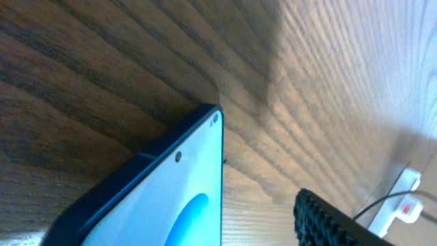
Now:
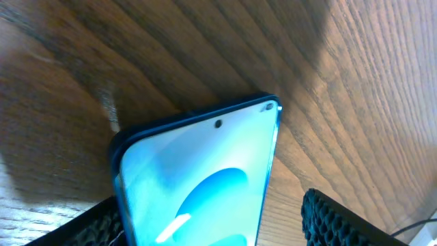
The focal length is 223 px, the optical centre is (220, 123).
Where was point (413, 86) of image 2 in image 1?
[361, 77]
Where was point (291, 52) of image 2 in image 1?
[229, 56]
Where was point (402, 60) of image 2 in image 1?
[347, 54]
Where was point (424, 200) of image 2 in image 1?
[382, 178]
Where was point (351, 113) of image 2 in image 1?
[304, 110]
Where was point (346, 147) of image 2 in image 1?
[304, 144]
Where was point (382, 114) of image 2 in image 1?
[335, 107]
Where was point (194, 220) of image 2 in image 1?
out of view
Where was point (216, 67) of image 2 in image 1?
[140, 82]
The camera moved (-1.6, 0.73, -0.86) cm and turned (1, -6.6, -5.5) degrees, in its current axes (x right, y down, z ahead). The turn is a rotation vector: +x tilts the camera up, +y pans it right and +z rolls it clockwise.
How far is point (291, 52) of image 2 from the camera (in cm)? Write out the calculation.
Match in image 1: (229, 56)
Lens distortion: small
With the camera's turn undone = (229, 56) rotated by (-1, 6.6, 5.5) degrees = (261, 62)
Parallax in x = 261 − 291 = -30 px
Pixels from centre = 261 − 220 = 41 px
Depth = (focal length × move right − pixels from centre × move ahead) ÷ parallax = (223 × (-1.6) − 41 × (-0.86)) ÷ (-30) = (-356.8 − (-35.26)) ÷ (-30) = -321.54 ÷ (-30) = 10.7 cm
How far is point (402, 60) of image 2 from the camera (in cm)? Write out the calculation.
Match in image 1: (347, 54)
Lens distortion: small
With the camera's turn undone = (347, 54) rotated by (-1, 6.6, 5.5) degrees = (389, 68)
Parallax in x = 389 − 402 = -13 px
Pixels from centre = 389 − 220 = 169 px
Depth = (focal length × move right − pixels from centre × move ahead) ÷ parallax = (223 × (-1.6) − 169 × (-0.86)) ÷ (-13) = (-356.8 − (-145.34)) ÷ (-13) = -211.46 ÷ (-13) = 16.3 cm
